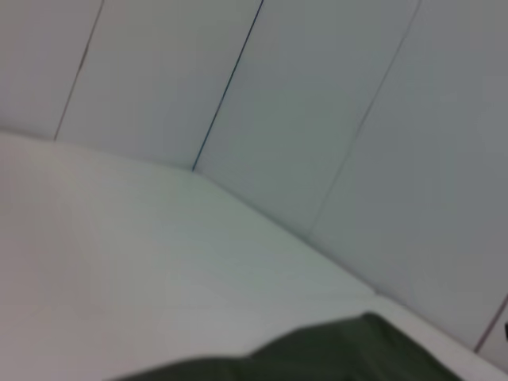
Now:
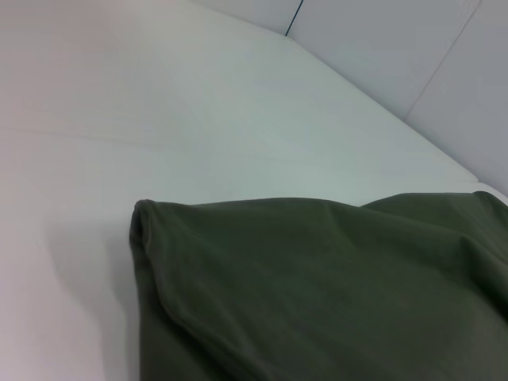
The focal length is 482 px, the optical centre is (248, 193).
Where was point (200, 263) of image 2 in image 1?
out of view
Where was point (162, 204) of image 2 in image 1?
out of view
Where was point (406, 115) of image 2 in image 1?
[307, 236]
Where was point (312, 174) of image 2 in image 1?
[215, 321]
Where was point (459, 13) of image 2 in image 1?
[337, 146]
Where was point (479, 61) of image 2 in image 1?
[359, 186]
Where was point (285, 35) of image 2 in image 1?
[192, 169]
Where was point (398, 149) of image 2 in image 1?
[299, 274]
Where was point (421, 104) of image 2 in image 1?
[317, 225]
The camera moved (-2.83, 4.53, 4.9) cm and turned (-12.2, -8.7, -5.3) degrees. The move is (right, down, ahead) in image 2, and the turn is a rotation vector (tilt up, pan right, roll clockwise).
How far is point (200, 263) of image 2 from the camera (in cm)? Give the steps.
In image 1: out of view, so can't triangulate
Depth ≈ 28.8 cm
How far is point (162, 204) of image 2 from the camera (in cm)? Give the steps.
In image 1: out of view, so can't triangulate
Depth ≈ 32.7 cm
